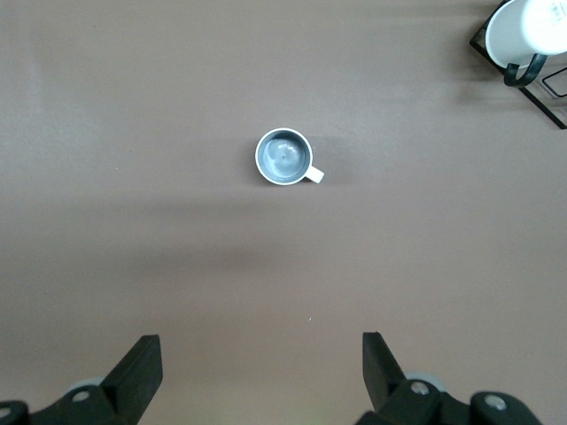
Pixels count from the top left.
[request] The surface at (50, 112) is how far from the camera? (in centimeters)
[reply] 57.3
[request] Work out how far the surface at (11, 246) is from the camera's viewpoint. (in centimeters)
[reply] 61.4
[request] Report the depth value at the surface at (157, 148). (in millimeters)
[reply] 584
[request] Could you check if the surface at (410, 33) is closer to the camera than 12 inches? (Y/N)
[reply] N
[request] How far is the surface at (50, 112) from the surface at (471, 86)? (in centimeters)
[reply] 70.4
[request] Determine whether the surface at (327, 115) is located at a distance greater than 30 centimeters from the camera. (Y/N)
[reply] Y
